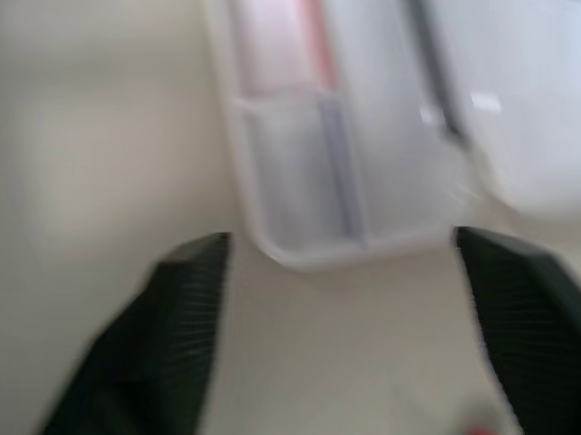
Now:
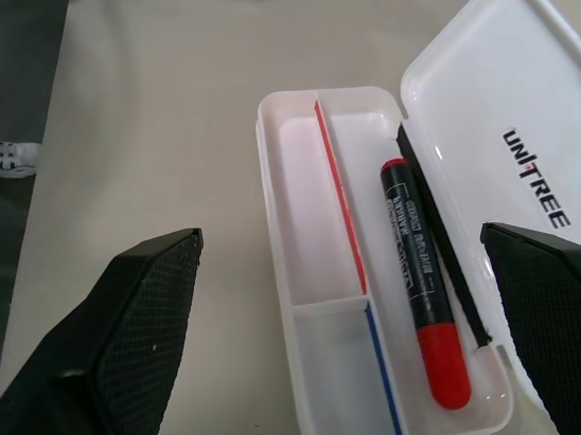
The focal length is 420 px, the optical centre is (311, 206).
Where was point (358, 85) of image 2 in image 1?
out of view
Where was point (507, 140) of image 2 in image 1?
out of view
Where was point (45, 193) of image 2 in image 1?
out of view
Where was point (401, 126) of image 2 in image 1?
out of view
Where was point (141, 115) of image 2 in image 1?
out of view
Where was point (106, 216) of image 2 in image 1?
[37, 11]
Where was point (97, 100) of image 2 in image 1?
out of view
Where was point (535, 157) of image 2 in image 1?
out of view
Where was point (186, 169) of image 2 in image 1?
out of view
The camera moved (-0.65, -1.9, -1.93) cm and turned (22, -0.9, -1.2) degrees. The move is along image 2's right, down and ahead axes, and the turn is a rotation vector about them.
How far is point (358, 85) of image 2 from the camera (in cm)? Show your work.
Same point in image 1: out of view, so can't triangulate
Depth ≈ 29.3 cm
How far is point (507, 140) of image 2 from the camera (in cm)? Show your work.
Same point in image 1: out of view, so can't triangulate
Depth ≈ 20.3 cm
